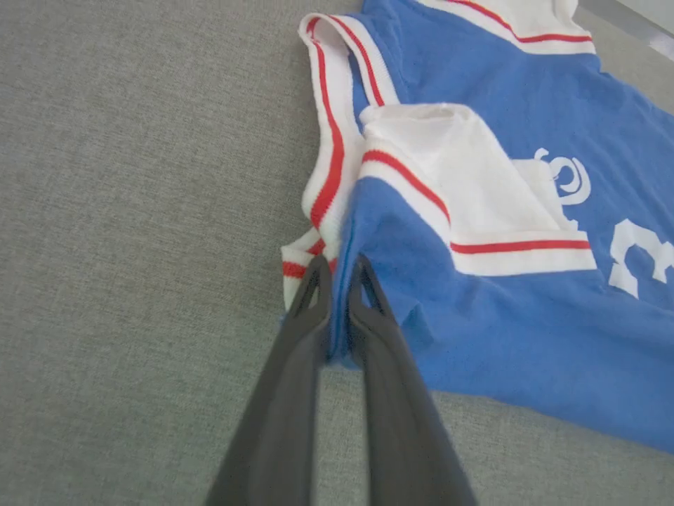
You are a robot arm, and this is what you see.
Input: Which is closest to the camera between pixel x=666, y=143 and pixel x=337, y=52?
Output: pixel x=337, y=52
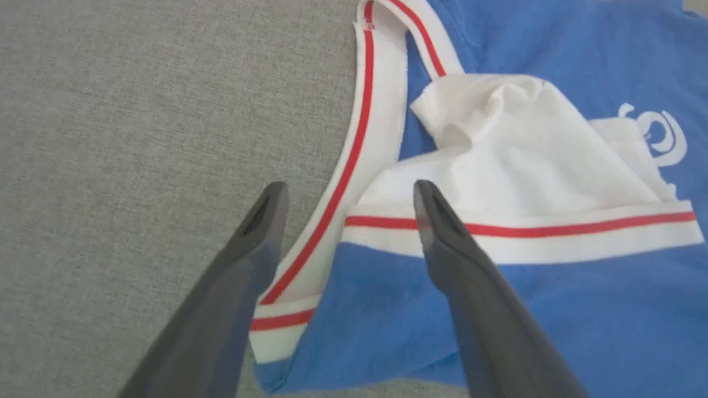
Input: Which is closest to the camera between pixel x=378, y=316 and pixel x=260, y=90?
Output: pixel x=378, y=316
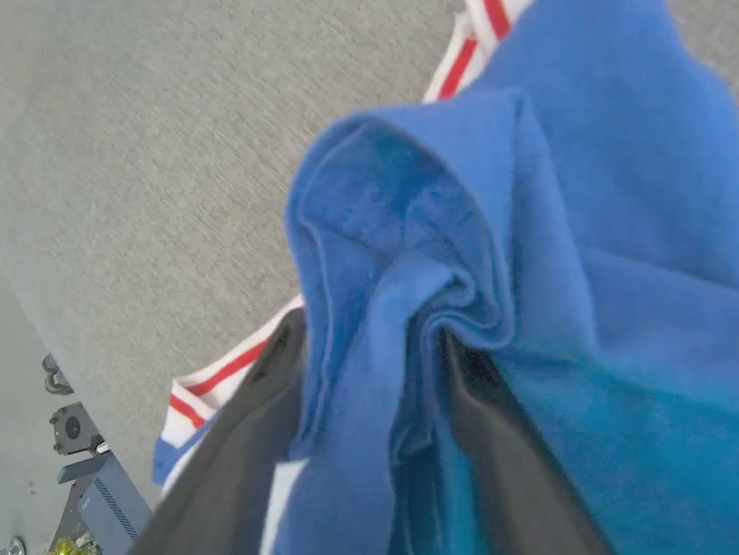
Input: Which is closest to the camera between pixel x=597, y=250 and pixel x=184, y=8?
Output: pixel x=597, y=250
